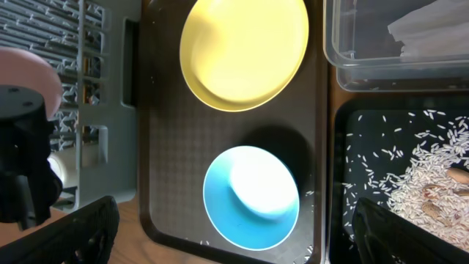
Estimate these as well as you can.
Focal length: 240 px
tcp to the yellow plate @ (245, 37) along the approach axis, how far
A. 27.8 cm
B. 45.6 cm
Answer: A
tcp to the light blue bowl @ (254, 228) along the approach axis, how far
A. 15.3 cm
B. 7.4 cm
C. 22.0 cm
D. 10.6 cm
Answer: A
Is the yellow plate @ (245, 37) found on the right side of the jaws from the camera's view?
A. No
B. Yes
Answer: B
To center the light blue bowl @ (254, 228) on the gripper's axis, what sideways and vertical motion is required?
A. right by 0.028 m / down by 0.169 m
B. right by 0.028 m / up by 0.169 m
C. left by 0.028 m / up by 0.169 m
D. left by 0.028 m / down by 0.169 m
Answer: A
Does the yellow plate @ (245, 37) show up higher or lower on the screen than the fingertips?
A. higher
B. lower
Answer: A
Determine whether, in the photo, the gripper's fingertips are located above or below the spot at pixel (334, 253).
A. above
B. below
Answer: A
